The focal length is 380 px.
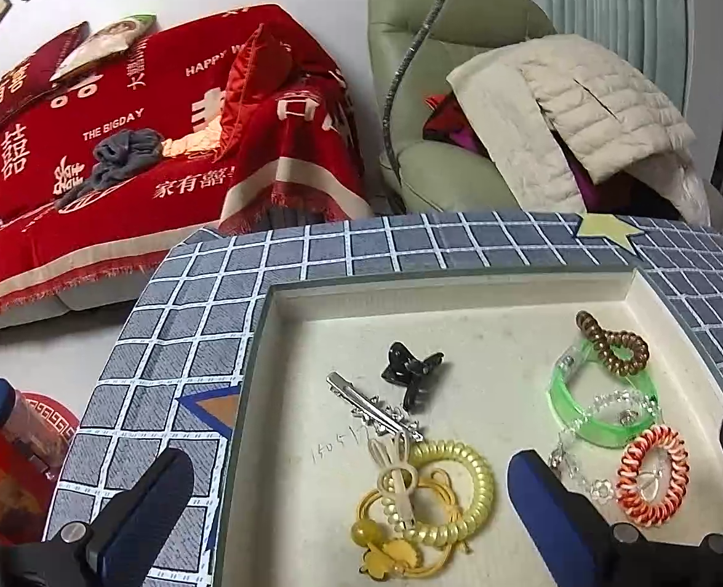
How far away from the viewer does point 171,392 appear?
8.83 inches

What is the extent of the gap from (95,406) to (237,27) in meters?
1.47

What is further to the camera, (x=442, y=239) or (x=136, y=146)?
(x=136, y=146)

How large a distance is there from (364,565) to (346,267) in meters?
0.24

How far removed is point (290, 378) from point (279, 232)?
195mm

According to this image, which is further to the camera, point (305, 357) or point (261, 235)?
point (261, 235)

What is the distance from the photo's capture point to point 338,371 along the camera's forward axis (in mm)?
230

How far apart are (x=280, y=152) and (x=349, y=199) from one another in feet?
0.62

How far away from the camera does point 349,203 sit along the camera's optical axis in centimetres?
84.4

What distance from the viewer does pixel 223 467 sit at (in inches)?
7.17

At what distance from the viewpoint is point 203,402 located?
0.716ft

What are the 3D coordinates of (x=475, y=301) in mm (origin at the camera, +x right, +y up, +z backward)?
(82, -4, -265)

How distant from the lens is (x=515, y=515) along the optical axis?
14.7cm

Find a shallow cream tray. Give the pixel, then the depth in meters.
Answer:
(248, 476), 0.159 meters

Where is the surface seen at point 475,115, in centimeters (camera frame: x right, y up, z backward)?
(22.8, 36.2, -68.3)

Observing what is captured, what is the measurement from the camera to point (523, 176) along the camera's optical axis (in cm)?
58.7

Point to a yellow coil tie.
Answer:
(445,495)

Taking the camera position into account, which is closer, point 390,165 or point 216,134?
point 390,165

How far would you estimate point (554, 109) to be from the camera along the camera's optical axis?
55.0 cm
